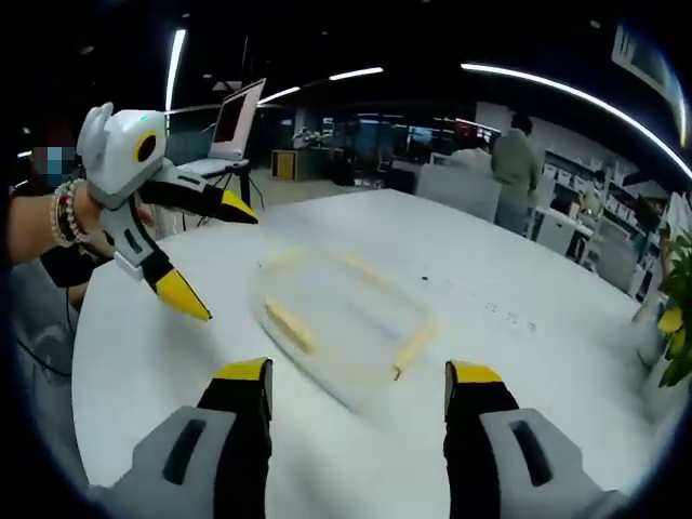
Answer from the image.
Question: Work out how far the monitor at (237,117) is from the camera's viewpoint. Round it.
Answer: 53 centimeters

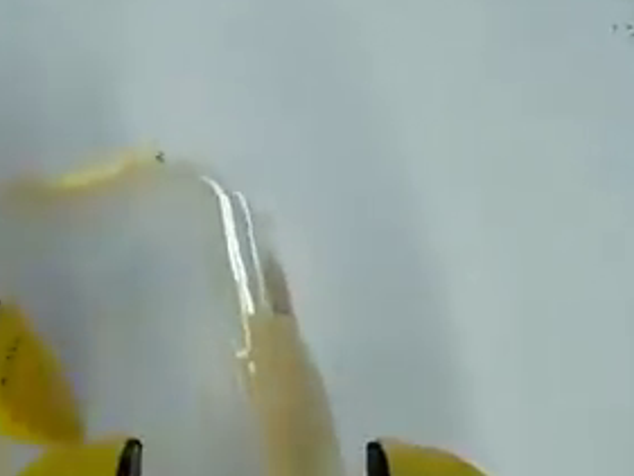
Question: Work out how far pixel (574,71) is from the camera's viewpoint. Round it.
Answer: 24 centimeters

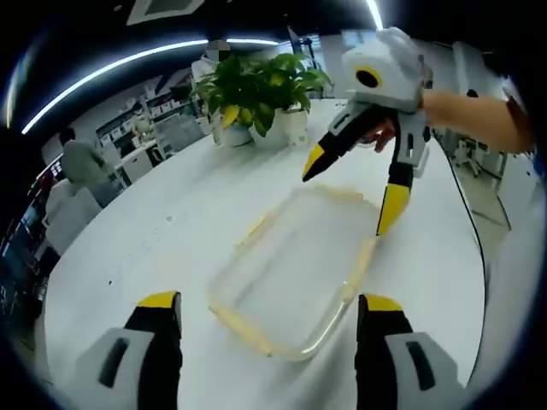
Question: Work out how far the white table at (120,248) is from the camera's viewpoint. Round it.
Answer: 33 centimeters

